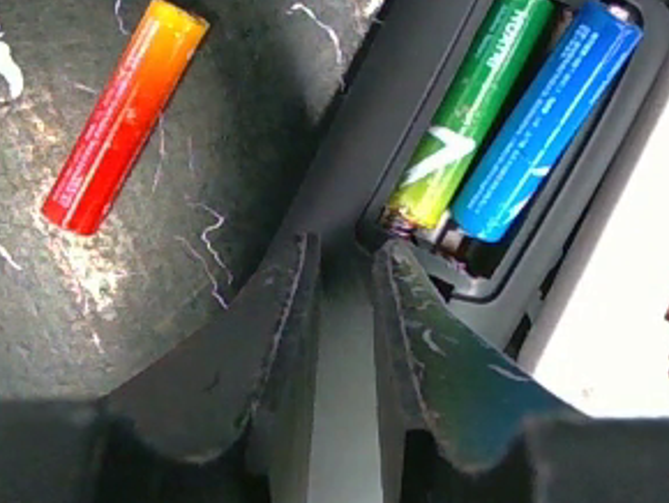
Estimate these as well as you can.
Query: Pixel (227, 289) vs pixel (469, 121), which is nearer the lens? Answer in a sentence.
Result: In this photo, of pixel (227, 289) and pixel (469, 121), the one closer to the camera is pixel (469, 121).
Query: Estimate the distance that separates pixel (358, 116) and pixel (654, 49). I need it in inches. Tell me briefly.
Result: Straight-line distance, pixel (358, 116) to pixel (654, 49): 2.0 inches.
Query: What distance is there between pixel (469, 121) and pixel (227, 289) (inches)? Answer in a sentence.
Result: Pixel (227, 289) lies at a distance from pixel (469, 121) of about 2.2 inches.
